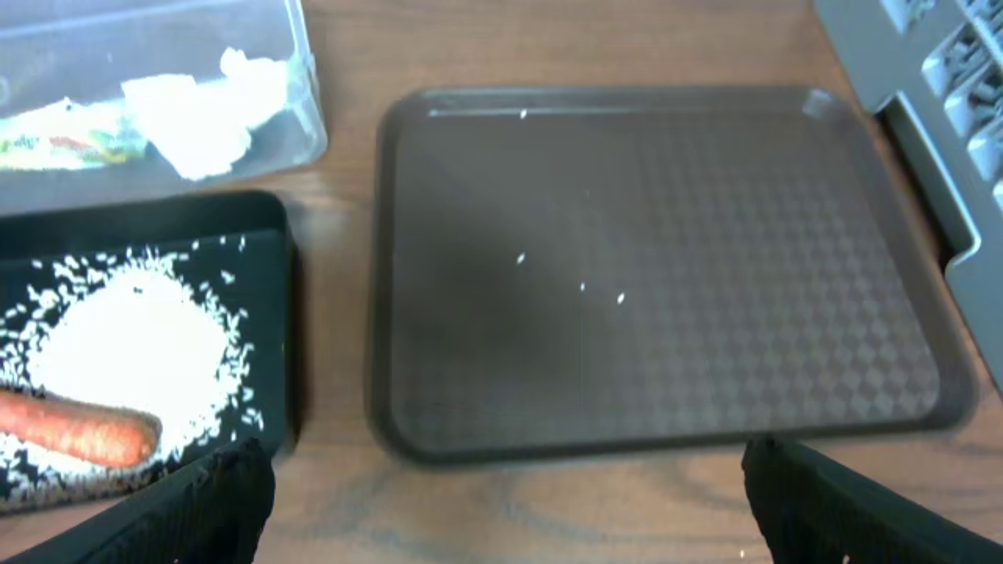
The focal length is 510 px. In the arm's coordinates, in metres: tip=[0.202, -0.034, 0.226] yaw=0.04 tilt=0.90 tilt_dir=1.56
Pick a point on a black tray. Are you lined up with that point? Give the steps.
Black tray: at (701, 201)
Going straight down, the gripper lands at: (476, 504)
Gap right in the picture ≈ 0.170 m
Gap up in the picture ≈ 0.221 m
Picture right, in the arm's axes = (cos(yaw), sin(yaw)) = (cos(0.04), sin(0.04)) = (0.999, 0.040)
Picture up, in the arm's axes = (-sin(yaw), cos(yaw)) = (-0.040, 0.999)
Move = gap right × picture right + gap up × picture up = 0.170 × (0.999, 0.040) + 0.221 × (-0.040, 0.999) = (0.161, 0.228) m
Goal = tip + move = (0.202, -0.034) + (0.161, 0.228) = (0.363, 0.194) m
Length of the move = √(0.161² + 0.228²) = 0.279 m
Lined up (within 0.02 m)? 0.279 ≥ 0.02, so no
